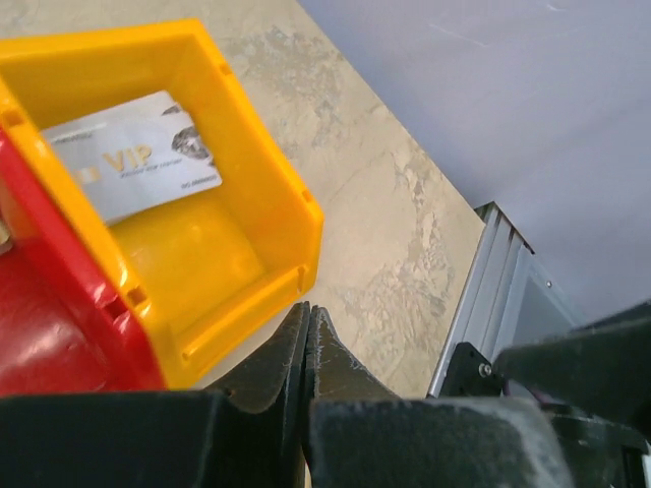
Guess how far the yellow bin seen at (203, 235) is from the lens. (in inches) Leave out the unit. 10.9
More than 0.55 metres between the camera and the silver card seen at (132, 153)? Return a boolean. False
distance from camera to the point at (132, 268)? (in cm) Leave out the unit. 17.2
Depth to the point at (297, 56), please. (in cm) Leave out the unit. 38.1
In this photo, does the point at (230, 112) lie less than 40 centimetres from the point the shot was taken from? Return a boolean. True
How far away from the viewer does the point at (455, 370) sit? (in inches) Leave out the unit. 15.0
